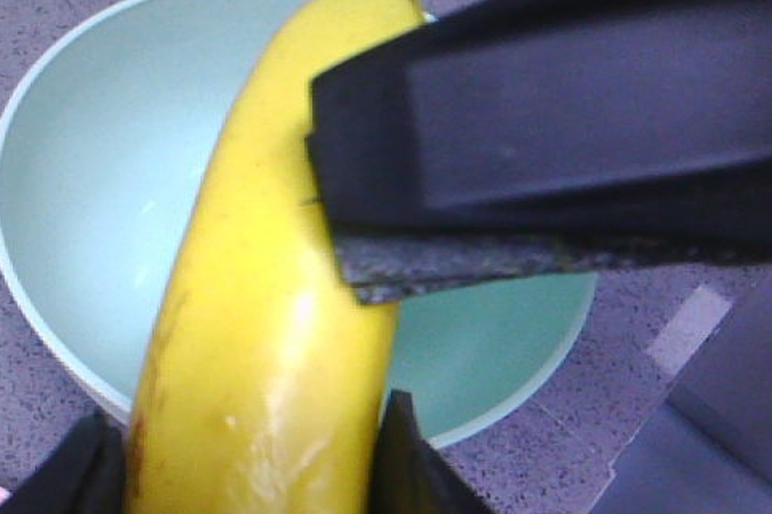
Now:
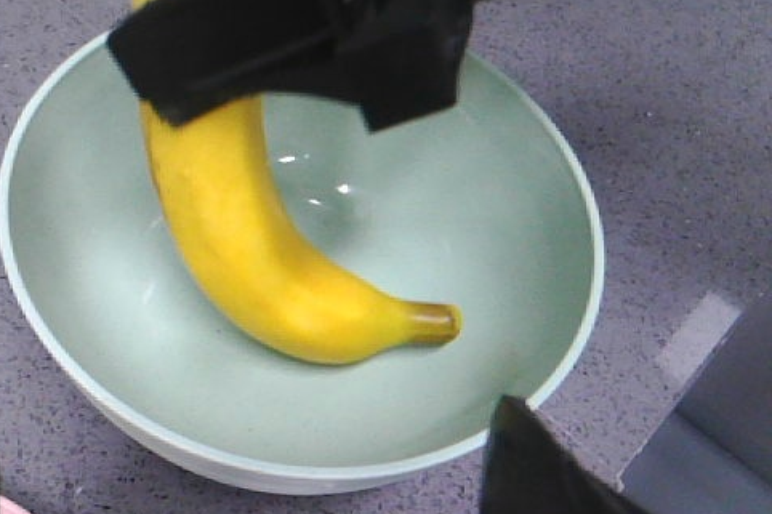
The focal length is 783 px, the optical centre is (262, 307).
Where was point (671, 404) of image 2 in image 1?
[663, 394]
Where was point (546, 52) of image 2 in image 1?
hidden
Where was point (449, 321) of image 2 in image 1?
moved
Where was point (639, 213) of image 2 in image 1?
hidden
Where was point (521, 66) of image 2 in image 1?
hidden
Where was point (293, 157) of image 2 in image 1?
hidden
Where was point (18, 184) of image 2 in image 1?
[8, 167]
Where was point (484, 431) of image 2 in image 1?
[477, 419]
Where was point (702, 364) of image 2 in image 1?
[694, 354]
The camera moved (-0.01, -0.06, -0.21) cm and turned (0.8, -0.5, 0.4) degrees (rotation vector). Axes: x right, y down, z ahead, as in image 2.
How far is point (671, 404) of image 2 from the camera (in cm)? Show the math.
Same point in image 1: (663, 394)
Lens distortion: small
With the camera's turn undone = (663, 394) rotated by (-0.8, 0.5, -0.4) degrees = (673, 403)
Parallax in x = 673 - 671 = 2 px, too small to triangulate
Depth ≈ 34.0 cm
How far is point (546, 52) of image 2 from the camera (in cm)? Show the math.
Same point in image 1: hidden, so can't triangulate
Depth ≈ 45.6 cm
